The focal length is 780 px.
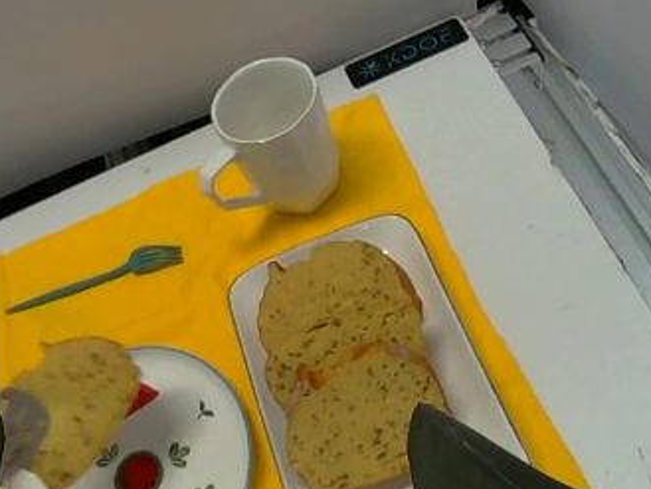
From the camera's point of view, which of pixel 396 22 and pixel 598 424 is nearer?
pixel 598 424

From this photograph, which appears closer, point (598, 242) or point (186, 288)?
point (598, 242)

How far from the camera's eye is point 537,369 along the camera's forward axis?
550 millimetres

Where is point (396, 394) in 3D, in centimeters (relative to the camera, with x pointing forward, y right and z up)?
(50.6, 4.6, -9.8)

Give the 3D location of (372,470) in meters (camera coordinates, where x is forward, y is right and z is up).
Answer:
(0.500, 0.031, -0.147)

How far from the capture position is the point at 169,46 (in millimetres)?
708

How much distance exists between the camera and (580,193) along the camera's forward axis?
0.633 m

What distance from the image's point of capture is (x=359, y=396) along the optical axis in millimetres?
508

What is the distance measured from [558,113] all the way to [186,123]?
1.133ft

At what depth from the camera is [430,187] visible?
2.158 ft

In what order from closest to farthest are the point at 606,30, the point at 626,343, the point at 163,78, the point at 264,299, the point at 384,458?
the point at 384,458
the point at 626,343
the point at 264,299
the point at 606,30
the point at 163,78

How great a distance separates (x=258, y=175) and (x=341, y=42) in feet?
0.671

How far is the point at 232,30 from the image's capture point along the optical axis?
71.5cm

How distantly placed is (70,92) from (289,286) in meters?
0.298

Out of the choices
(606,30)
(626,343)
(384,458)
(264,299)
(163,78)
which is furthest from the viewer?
(163,78)

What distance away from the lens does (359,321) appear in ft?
1.766

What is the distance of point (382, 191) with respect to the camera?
66.6 centimetres

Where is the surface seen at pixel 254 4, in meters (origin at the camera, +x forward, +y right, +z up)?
(0.702, -0.064, 0.207)

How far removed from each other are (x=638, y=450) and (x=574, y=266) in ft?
0.469

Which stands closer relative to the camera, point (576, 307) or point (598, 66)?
point (576, 307)

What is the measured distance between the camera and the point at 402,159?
67.9 centimetres

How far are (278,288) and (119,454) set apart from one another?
7.09 inches

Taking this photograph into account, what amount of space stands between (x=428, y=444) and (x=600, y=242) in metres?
0.490
